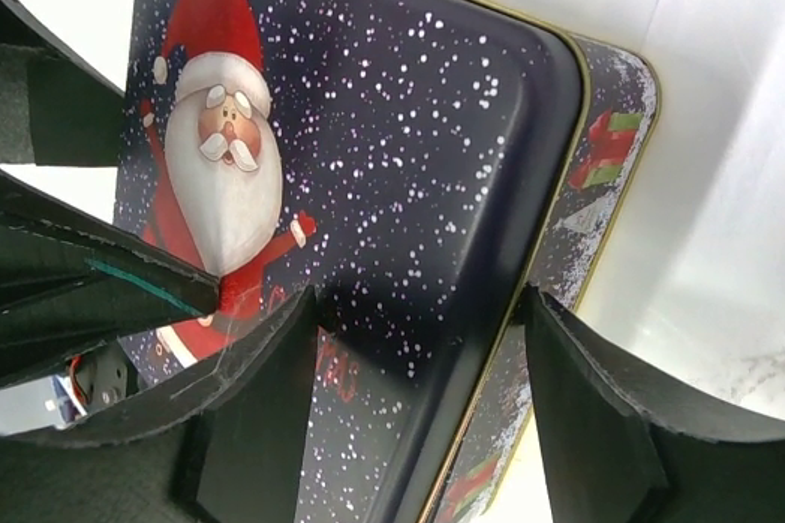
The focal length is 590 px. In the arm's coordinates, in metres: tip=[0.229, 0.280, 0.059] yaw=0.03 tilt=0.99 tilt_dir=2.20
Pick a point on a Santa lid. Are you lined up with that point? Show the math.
Santa lid: at (213, 21)
Going straight down, the gripper lands at: (421, 307)
Offset right in the picture ≈ -0.065 m
Offset up in the picture ≈ 0.078 m
Picture right, in the arm's axes = (cos(yaw), sin(yaw)) = (cos(0.03), sin(0.03)) = (1.000, 0.030)
Picture up, in the arm's axes = (-sin(yaw), cos(yaw)) = (-0.030, 1.000)
Move = offset right · picture right + offset up · picture up = -0.065 · (1.000, 0.030) + 0.078 · (-0.030, 1.000) = (-0.067, 0.076) m
Goal = tip + move = (0.229, 0.280) + (-0.067, 0.076) = (0.162, 0.356) m
Length of the move = √((-0.067)² + 0.076²) = 0.101 m
Lined up (within 0.02 m)? 0.101 ≥ 0.02, so no
